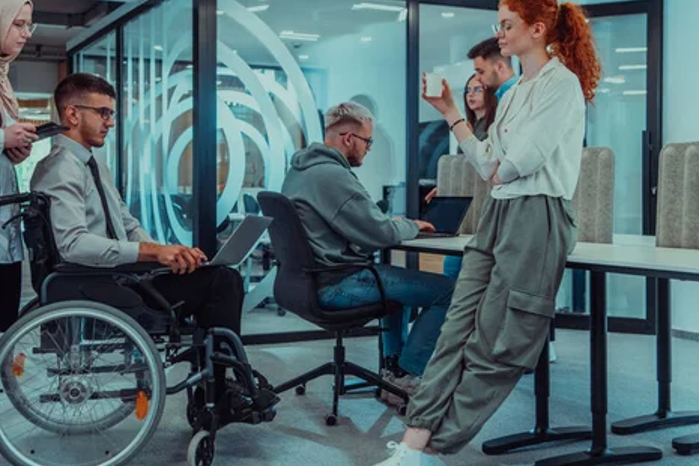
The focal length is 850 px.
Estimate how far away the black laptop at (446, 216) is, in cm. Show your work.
Endpoints: (421, 215), (466, 215)
True span: about 19.2 cm
Span in pixels = 466 - 421 = 45 px
Depth = focal length * true span / span in pixels = 850 * 19.2 / 45 = 362.7 cm
